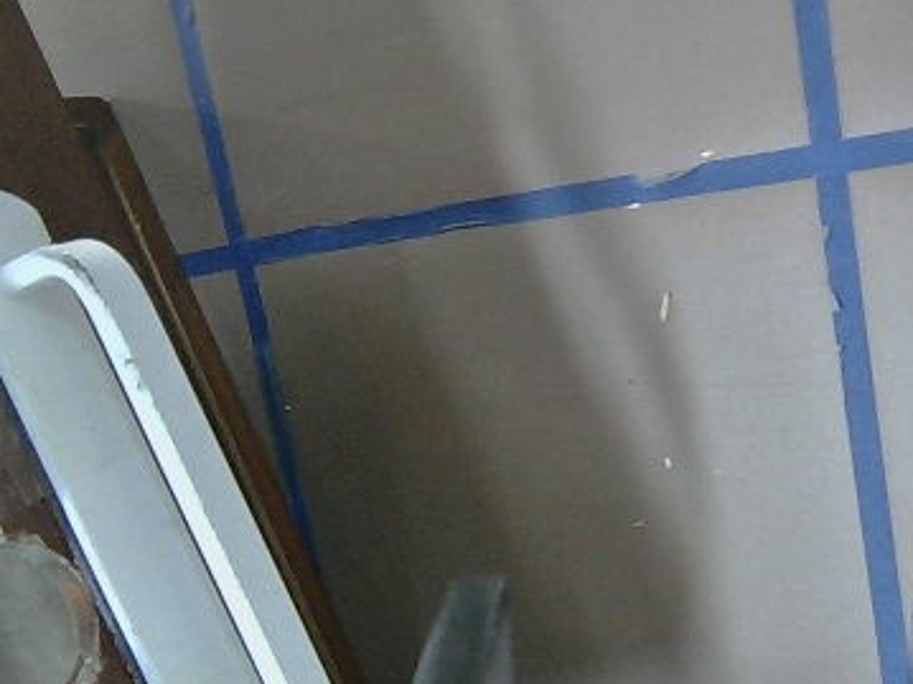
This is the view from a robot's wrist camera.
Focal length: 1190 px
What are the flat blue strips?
Strips of tape
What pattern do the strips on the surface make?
A grid of crossing lines
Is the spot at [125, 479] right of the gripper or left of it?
Left.
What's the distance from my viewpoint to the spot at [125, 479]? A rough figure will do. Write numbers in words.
Eleven inches.
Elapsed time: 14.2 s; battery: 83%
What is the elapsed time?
The elapsed time is 14.2 s.
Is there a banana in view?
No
